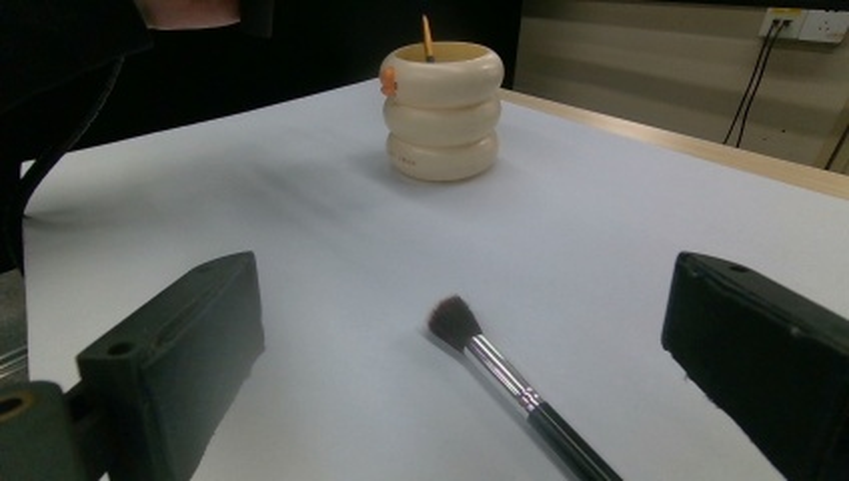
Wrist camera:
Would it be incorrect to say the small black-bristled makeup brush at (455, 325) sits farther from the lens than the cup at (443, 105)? yes
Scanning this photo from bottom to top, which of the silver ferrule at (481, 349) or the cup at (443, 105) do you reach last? the cup
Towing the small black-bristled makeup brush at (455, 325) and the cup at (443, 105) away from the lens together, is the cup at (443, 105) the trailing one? no
